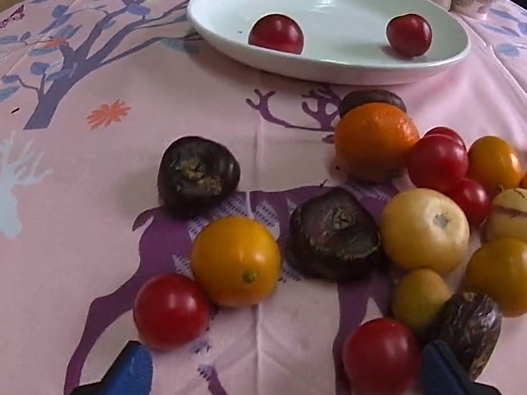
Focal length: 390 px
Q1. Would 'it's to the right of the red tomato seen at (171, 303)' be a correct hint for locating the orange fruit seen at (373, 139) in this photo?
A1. Yes.

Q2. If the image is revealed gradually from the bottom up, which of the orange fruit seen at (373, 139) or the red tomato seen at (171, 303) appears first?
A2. The red tomato.

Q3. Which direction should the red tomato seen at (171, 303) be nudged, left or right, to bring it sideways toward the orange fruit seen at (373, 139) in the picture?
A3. Right.

